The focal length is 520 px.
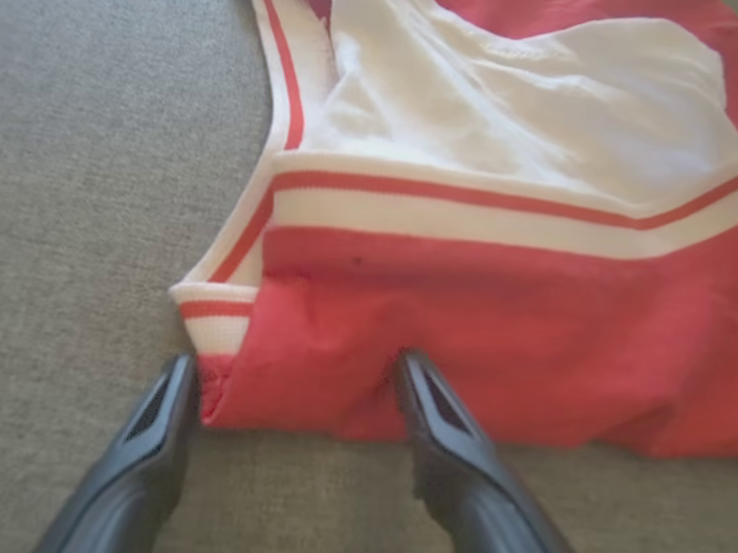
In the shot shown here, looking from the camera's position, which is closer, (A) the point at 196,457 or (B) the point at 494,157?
(A) the point at 196,457

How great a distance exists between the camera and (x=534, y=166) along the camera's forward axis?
0.441 feet

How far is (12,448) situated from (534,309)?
10.6cm

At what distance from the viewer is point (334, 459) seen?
10.3cm

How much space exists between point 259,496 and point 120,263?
0.188 feet

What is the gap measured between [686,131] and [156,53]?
0.15 m

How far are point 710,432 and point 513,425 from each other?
0.05m

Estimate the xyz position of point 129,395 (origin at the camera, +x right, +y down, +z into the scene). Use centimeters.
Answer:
(-4.6, 2.3, 9.4)

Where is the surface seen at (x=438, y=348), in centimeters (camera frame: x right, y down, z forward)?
(1.4, 1.5, 10.8)

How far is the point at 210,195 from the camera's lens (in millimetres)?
124

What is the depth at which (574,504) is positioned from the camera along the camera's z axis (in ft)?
0.39

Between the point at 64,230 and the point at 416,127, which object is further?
the point at 416,127

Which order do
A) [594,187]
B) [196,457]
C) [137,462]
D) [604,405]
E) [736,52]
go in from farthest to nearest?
[736,52] > [594,187] > [604,405] > [196,457] > [137,462]

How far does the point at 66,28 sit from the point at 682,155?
0.591 feet

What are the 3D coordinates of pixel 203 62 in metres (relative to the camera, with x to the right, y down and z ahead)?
(-0.050, -0.065, 0.151)

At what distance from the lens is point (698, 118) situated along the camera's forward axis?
0.16m

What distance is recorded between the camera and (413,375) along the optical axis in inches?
3.77

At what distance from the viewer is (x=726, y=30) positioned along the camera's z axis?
0.811 ft

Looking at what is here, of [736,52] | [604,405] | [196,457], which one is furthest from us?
[736,52]

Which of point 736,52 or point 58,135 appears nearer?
point 58,135

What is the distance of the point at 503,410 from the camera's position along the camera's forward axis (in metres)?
0.11

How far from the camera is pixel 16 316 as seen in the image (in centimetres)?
9.3
